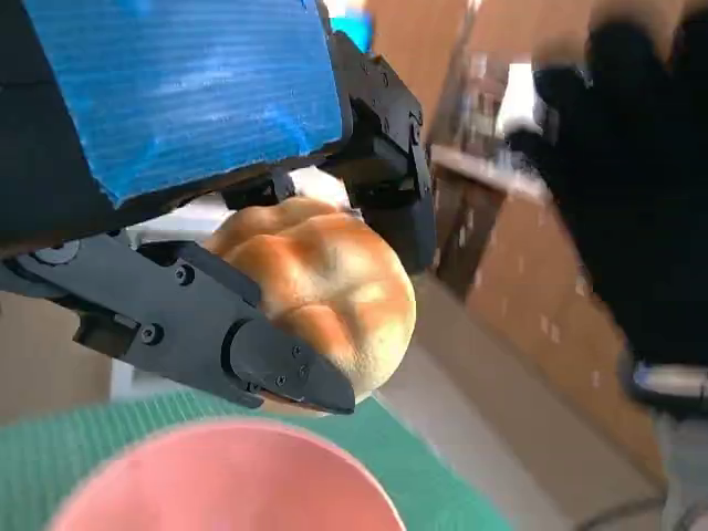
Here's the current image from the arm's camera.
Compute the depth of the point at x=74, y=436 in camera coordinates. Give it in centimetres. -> 38.3
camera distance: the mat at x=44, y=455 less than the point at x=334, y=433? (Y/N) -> Y
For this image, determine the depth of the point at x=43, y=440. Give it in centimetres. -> 36.9
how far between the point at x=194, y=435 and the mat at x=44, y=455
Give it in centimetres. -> 16.8
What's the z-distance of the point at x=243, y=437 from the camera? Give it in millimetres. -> 311
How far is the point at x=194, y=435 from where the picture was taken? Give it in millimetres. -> 293
